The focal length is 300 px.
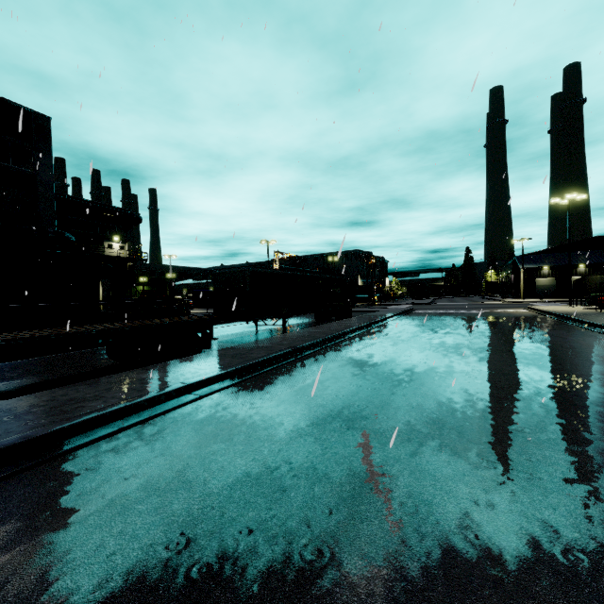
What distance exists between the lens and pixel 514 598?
2127mm

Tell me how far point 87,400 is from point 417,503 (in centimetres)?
620

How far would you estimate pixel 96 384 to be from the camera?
7.21m

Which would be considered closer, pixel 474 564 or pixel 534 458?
pixel 474 564

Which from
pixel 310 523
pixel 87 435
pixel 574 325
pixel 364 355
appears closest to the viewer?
pixel 310 523

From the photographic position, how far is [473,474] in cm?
359

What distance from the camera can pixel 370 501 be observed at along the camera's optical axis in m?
3.18

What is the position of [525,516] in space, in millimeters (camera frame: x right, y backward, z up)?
(2135, -2889, -2054)

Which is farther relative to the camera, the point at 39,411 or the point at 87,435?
the point at 39,411

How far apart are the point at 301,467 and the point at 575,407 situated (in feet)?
17.1

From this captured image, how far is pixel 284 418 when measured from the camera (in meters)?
5.44

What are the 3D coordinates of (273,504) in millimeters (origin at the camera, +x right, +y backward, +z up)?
(-304, -3191, -2139)

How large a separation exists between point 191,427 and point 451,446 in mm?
4114

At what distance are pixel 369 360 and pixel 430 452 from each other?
577 cm

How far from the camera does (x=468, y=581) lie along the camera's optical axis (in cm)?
226

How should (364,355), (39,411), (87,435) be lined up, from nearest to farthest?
(87,435)
(39,411)
(364,355)

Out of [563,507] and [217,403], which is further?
[217,403]

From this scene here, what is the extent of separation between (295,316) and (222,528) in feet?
93.6

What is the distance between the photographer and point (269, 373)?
8742 millimetres

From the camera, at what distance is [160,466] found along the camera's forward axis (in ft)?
13.1

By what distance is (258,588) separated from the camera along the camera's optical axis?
227 cm

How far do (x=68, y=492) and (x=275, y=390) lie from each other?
416 centimetres

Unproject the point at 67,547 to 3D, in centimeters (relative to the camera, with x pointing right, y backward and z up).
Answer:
(-211, -272, -221)
